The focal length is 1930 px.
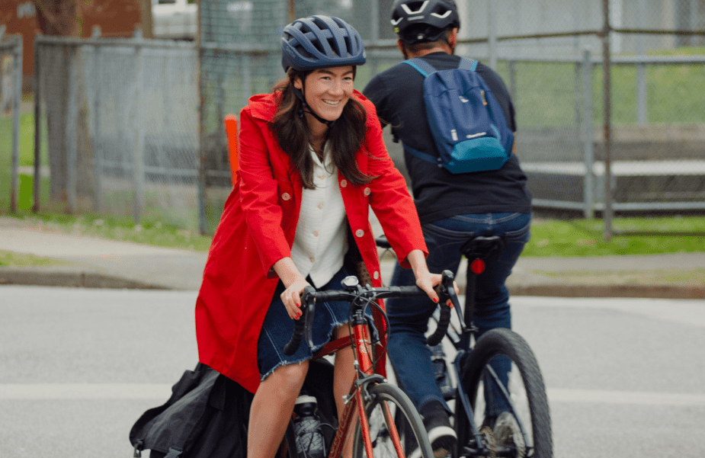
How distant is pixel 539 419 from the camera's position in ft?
19.3

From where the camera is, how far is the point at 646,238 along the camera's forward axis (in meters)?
22.7

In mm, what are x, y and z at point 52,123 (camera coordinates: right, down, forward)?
(-4184, -1469, 26957)

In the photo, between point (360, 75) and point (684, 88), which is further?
point (684, 88)

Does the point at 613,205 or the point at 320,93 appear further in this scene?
the point at 613,205

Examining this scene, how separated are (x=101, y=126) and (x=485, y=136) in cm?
1980

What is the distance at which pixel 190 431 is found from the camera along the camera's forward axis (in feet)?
21.6

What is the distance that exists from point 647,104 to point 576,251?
838 inches

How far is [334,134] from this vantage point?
6.22 meters

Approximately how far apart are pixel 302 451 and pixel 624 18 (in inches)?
1643

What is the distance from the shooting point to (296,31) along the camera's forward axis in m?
5.89

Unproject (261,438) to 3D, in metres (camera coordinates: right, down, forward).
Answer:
(-0.29, 0.67, 6.16)

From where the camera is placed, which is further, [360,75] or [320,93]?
[360,75]

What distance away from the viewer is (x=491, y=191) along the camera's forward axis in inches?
280

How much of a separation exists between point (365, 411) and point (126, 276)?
40.2 feet

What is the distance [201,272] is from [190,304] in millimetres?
2082

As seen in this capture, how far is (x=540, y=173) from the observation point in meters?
25.9

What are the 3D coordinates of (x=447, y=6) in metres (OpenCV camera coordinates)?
(0.36, -0.84, 7.28)

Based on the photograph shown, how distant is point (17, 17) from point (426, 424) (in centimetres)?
3884

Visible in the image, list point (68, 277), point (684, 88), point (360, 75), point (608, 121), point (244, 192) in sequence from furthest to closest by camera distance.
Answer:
1. point (684, 88)
2. point (360, 75)
3. point (608, 121)
4. point (68, 277)
5. point (244, 192)

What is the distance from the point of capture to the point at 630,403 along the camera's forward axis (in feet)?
34.7

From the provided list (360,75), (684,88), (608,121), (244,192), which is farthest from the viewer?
(684,88)

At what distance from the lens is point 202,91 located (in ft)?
73.5
